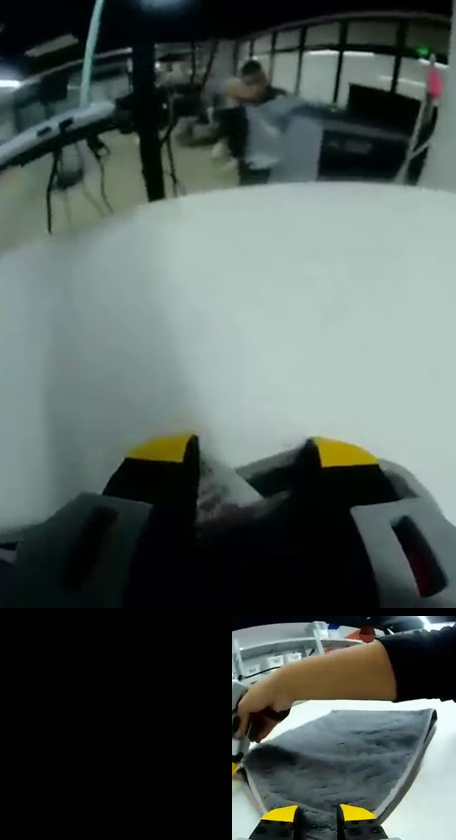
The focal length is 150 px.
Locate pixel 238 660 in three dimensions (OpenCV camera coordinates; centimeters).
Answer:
(-143.4, -104.2, 150.6)

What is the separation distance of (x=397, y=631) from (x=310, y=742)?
5993 mm

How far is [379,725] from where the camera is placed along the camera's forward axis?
0.301 meters

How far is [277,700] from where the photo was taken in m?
0.198

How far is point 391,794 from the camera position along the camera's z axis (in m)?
0.125

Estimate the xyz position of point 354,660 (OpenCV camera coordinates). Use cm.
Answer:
(1.6, -8.3, 16.7)

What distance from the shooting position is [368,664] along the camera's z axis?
0.166 metres

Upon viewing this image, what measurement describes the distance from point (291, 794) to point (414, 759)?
154 mm

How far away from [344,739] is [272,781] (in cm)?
14.6

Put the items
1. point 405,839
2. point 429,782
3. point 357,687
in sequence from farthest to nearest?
point 357,687 > point 429,782 > point 405,839

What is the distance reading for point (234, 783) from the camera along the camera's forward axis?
189 mm

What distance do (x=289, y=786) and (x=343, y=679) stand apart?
150 millimetres

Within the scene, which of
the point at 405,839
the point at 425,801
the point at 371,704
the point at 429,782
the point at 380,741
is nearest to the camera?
the point at 405,839

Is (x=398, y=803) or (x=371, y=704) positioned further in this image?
(x=371, y=704)

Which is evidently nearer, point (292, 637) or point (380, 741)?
point (380, 741)

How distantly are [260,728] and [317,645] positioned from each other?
272.7 cm

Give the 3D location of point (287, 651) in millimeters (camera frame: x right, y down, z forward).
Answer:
(-1095, -1659, 2589)

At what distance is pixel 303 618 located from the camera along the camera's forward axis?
8.575 ft

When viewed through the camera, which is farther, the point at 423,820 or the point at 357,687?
the point at 357,687

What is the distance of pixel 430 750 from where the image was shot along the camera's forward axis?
0.631 ft

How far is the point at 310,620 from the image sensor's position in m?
2.830

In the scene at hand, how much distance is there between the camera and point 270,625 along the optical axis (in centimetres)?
229.0

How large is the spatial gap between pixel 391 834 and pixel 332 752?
6.03 inches
